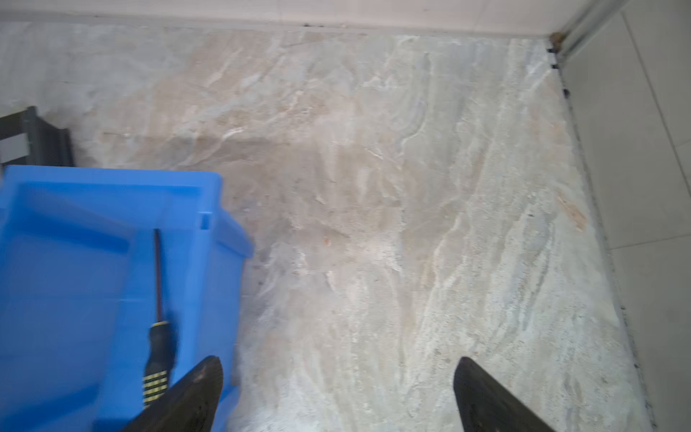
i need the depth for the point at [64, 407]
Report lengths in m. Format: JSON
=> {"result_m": 0.207}
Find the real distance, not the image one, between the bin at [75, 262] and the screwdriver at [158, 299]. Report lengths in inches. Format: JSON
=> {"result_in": 3.0}
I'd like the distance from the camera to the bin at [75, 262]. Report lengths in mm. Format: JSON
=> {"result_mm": 215}
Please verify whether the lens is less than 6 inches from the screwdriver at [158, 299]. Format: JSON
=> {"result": false}
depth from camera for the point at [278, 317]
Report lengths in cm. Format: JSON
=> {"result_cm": 26.4}
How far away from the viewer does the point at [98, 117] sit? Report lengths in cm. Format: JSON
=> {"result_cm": 31.5}
